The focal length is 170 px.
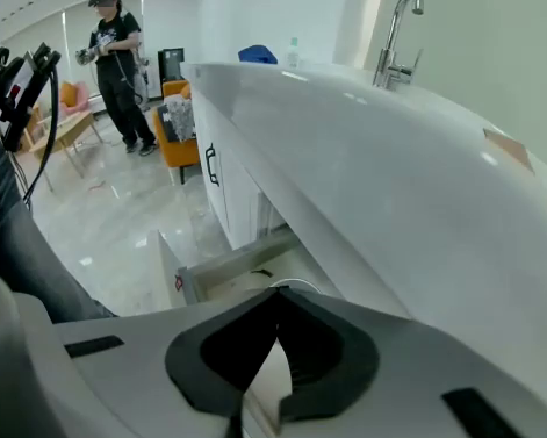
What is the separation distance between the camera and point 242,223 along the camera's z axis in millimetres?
397

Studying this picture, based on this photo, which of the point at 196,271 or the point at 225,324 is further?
the point at 196,271

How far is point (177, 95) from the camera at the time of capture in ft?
5.600

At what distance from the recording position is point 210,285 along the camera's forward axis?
26.1 centimetres

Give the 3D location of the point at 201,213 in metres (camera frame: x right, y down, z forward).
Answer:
(-0.455, -0.032, 1.057)

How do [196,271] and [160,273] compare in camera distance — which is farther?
[196,271]

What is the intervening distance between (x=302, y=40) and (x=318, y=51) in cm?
8.2

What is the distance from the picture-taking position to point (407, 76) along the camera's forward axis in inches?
10.97

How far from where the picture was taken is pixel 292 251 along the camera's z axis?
322 mm

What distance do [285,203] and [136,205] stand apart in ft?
4.265

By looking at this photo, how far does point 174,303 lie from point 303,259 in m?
0.224

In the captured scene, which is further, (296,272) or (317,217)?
(296,272)

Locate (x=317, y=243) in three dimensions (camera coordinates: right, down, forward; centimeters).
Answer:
(3.9, 2.2, 15.2)

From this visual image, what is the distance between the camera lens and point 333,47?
1.450ft

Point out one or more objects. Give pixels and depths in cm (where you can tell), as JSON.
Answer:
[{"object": "person", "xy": [117, 59]}, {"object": "drawer", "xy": [229, 267], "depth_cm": 25.5}, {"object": "faucet", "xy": [383, 66], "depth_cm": 29.8}]

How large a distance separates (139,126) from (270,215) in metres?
2.124

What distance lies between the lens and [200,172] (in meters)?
1.304

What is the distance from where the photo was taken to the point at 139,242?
0.878 meters
